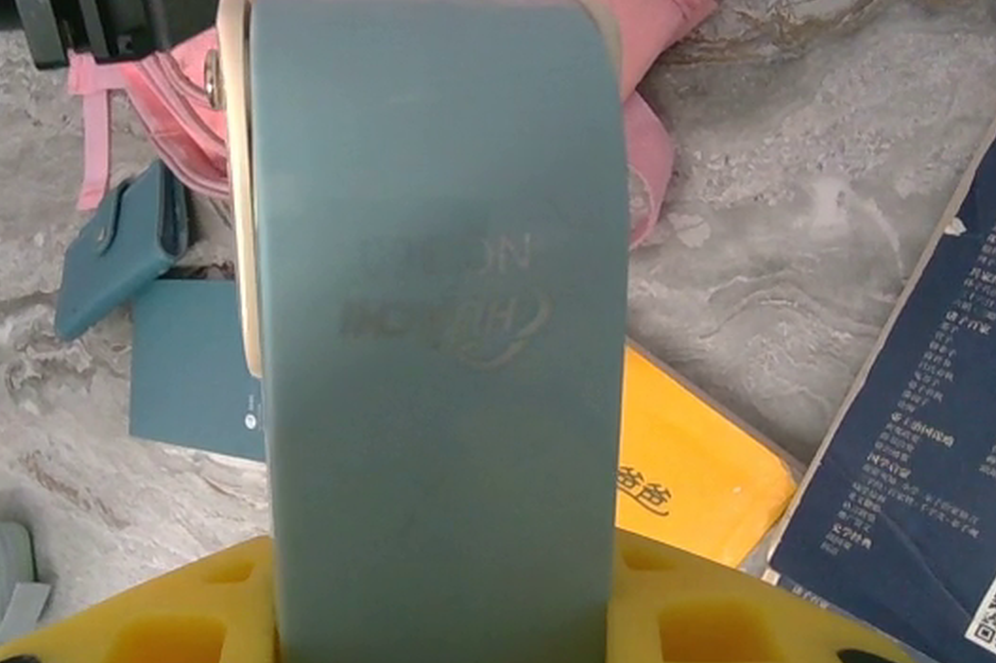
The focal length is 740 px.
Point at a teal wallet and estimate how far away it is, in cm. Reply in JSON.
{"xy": [135, 235], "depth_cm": 40.7}
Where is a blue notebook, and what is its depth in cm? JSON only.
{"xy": [193, 393], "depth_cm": 39.6}
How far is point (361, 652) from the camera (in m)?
0.068
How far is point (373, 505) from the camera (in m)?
0.066
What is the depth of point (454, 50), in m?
0.065
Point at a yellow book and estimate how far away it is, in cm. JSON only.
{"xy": [702, 488], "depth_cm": 25.8}
